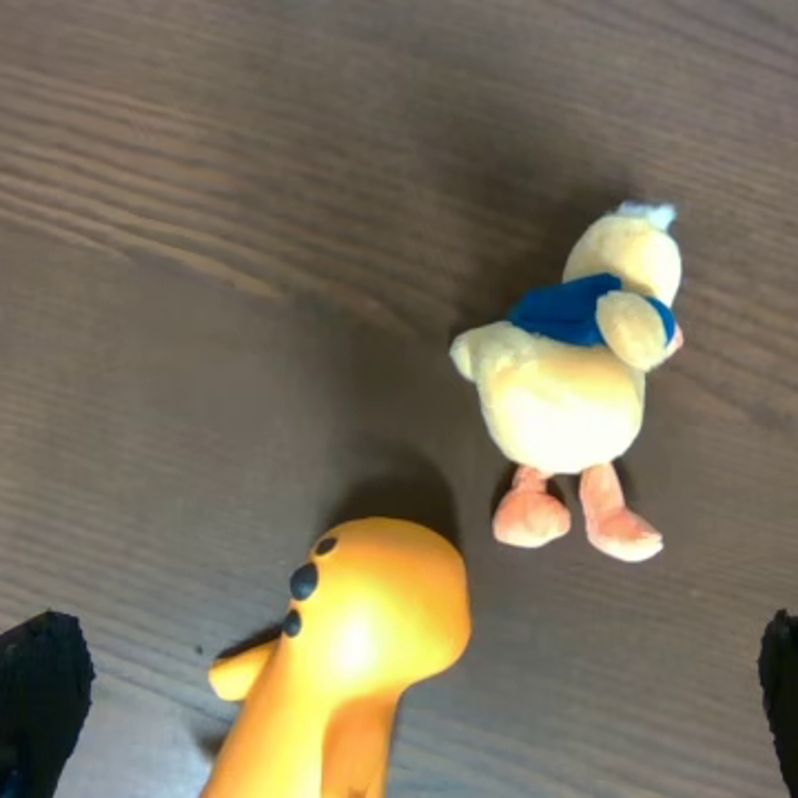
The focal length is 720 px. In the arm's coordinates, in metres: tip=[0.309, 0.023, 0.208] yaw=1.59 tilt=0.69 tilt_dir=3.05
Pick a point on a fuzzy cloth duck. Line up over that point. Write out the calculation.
Fuzzy cloth duck: pixel (557, 364)
Spot straight below the gripper: (374, 601)
Gap right in the image ≈ 0.066 m
Gap up in the image ≈ 0.085 m
Image right, in the arm's axes = (cos(yaw), sin(yaw)) = (cos(1.59), sin(1.59)) = (-0.019, 1.000)
Image up, in the arm's axes = (-sin(yaw), cos(yaw)) = (-1.000, -0.019)
Move = gap right × image right + gap up × image up = 0.066 × (-0.019, 1.000) + 0.085 × (-1.000, -0.019) = (-0.086, 0.064) m
Target = tip + move = (0.309, 0.023) + (-0.086, 0.064) = (0.223, 0.087) m
Distance to move = √((-0.086)² + 0.064²) = 0.107 m
Lined up before moving (within 0.02 m)? 0.107 ≥ 0.02, so no
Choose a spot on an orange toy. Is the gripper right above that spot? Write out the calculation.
Orange toy: pixel (375, 635)
Spot straight below the gripper: (374, 601)
Gap right in the image ≈ 0.001 m
Gap up in the image ≈ -0.011 m
Image right, in the arm's axes = (cos(yaw), sin(yaw)) = (cos(1.59), sin(1.59)) = (-0.019, 1.000)
Image up, in the arm's axes = (-sin(yaw), cos(yaw)) = (-1.000, -0.019)
Move = gap right × image right + gap up × image up = 0.001 × (-0.019, 1.000) + (-0.011) × (-1.000, -0.019) = (0.011, 0.001) m
Target = tip + move = (0.309, 0.023) + (0.011, 0.001) = (0.320, 0.024) m
Distance to move = √(0.011² + 0.001²) = 0.011 m
Lined up (within 0.02 m)? 0.011 < 0.02, so yes
